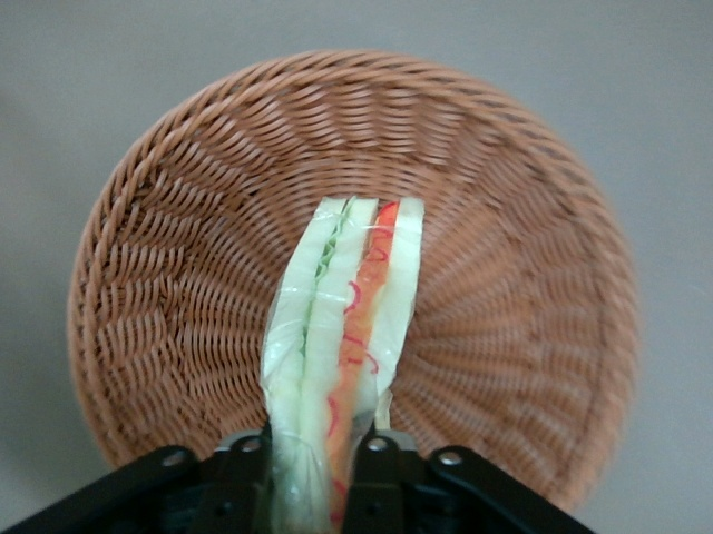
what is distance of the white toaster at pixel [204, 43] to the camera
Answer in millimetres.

This image doesn't seem to have a white toaster in it.

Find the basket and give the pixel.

[501, 279]

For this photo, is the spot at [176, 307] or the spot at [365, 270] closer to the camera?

The spot at [365, 270]

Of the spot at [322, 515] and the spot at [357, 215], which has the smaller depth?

The spot at [322, 515]

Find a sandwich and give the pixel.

[344, 312]

